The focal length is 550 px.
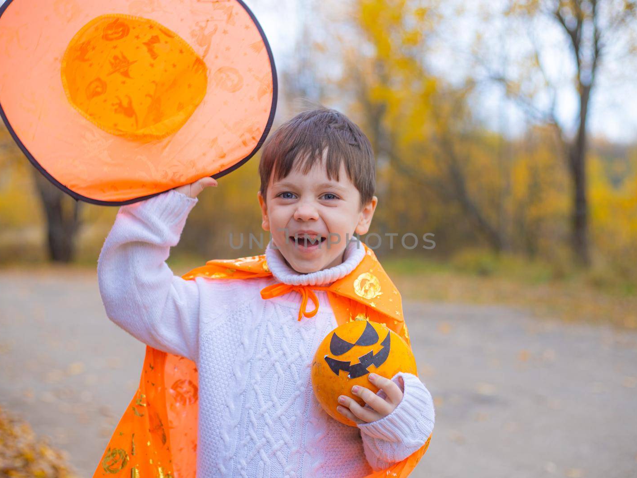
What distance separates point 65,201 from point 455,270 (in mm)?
14294

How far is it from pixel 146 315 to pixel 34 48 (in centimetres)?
93

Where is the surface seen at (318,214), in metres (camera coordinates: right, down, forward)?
(0.00, -0.08, 1.84)

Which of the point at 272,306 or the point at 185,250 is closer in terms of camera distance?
the point at 272,306

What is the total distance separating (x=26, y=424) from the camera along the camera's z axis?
505 cm

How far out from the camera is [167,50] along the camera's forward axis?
6.00 ft

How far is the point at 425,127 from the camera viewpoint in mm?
19869

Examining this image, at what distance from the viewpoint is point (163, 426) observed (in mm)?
2106

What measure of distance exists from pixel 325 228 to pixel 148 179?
60 cm

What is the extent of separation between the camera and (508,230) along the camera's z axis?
1954cm

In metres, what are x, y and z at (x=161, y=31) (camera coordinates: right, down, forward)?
(-0.52, -0.69, 1.82)

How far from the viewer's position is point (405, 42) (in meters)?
16.7

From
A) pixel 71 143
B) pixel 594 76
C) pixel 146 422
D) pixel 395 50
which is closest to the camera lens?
pixel 71 143

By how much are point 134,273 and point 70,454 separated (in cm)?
352

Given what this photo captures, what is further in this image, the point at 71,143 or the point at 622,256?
the point at 622,256

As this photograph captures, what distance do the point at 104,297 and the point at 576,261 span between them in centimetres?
1361

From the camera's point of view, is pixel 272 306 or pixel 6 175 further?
pixel 6 175

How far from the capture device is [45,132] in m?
1.75

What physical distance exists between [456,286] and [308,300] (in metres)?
12.5

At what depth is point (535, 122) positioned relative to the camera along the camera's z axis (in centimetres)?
1605

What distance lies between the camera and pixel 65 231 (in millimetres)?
20264

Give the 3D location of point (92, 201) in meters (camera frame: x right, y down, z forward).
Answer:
(-0.74, -0.12, 1.80)

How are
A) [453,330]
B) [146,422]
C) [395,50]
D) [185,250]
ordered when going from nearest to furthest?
[146,422] < [453,330] < [395,50] < [185,250]
